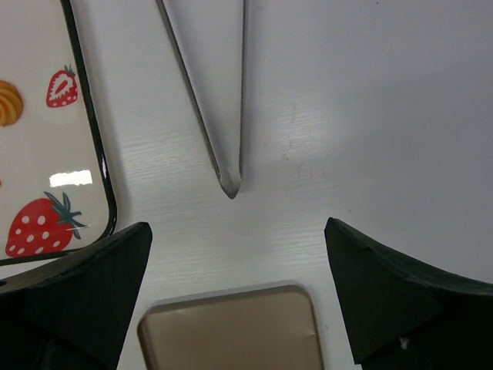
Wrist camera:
1. If this image were split down the middle into two tiles, which tile would hold the orange-yellow cookie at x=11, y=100, right or left?
left
2. In an image editor, if I drag the gripper horizontally until it overlaps the orange-yellow cookie, which direction, right or left, do I drag?
left
